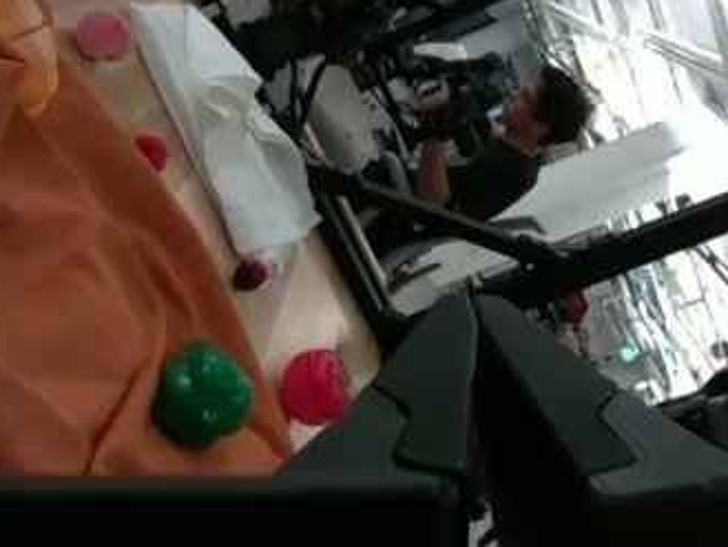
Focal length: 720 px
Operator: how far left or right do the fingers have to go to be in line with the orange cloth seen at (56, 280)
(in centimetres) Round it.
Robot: 17 cm to the left
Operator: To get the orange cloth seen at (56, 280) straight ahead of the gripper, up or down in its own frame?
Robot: down
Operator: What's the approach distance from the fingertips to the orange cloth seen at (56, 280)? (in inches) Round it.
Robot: 7 in
